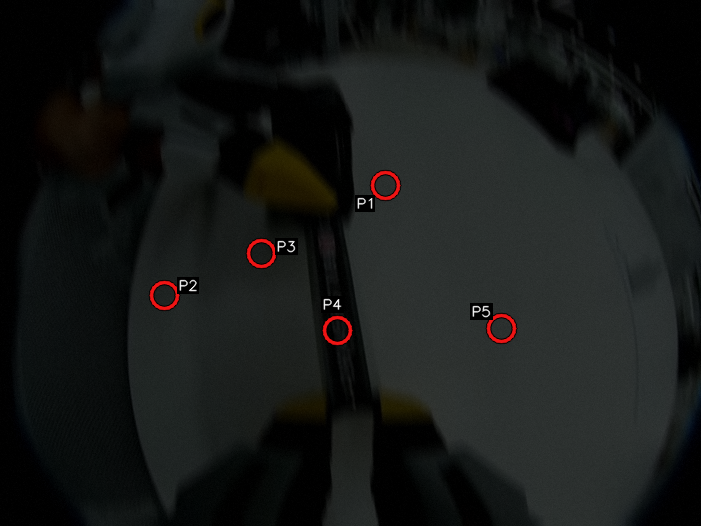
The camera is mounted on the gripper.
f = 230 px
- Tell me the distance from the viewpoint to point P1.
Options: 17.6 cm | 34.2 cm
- 17.6 cm
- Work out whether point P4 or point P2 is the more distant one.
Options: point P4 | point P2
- point P2
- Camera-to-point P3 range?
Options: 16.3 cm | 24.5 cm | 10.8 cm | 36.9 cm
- 16.3 cm
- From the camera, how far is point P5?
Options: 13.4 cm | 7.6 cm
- 13.4 cm
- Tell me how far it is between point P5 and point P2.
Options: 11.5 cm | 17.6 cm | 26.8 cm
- 26.8 cm
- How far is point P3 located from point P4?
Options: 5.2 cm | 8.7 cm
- 8.7 cm
